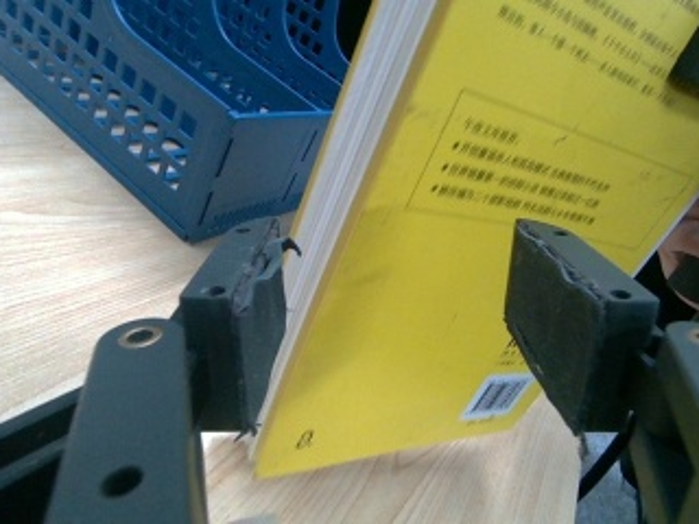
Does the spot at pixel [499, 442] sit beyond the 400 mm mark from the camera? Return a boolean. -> false
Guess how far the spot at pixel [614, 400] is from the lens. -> ~79 mm
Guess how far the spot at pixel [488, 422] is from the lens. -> ~231 mm
